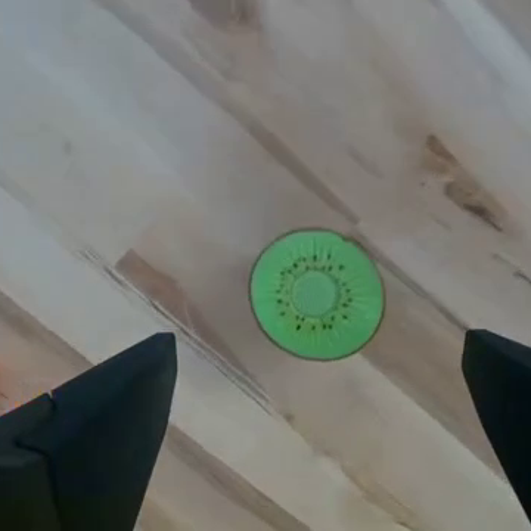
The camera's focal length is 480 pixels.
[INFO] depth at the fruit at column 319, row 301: 174mm
